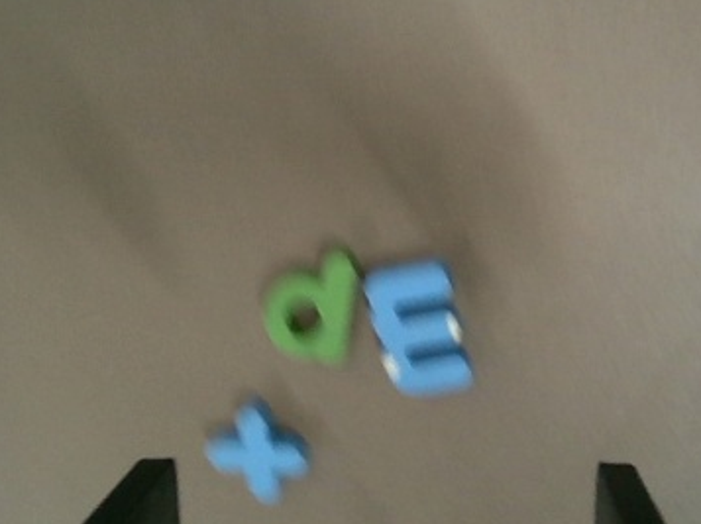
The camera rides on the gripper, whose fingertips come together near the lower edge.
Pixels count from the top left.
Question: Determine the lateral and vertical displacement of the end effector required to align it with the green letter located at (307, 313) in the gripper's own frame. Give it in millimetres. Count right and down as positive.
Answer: (-28, -30)

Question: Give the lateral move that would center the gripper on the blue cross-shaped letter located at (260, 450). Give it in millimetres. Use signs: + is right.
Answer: -43

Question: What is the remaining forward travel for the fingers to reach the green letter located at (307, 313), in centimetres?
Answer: 6.5

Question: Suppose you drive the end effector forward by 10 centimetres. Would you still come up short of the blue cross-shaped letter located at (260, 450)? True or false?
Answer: false

